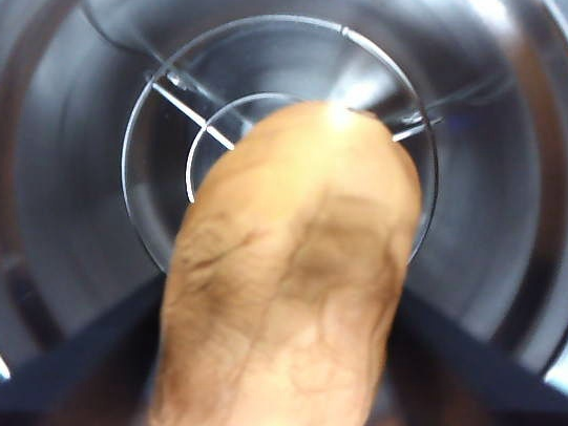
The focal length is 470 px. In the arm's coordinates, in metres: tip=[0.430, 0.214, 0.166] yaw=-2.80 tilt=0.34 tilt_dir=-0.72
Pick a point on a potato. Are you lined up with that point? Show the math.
Potato: pixel (287, 279)
Where the gripper would land: (272, 286)
Gap right in the image ~ 0.009 m
Gap up in the image ~ 0.015 m
Image right, in the arm's axes = (cos(yaw), sin(yaw)) = (cos(-2.80), sin(-2.80)) = (-0.942, -0.335)
Image up, in the arm's axes = (-sin(yaw), cos(yaw)) = (0.335, -0.942)
Move = gap right * image right + gap up * image up = 0.009 * (-0.942, -0.335) + 0.015 * (0.335, -0.942) = (-0.003, -0.017) m
Target = tip + move = (0.430, 0.214) + (-0.003, -0.017) = (0.427, 0.197) m
Length of the move = sqrt((-0.003)**2 + (-0.017)**2) = 0.017 m
Lined up (within 0.02 m)? 0.017 < 0.02, so yes
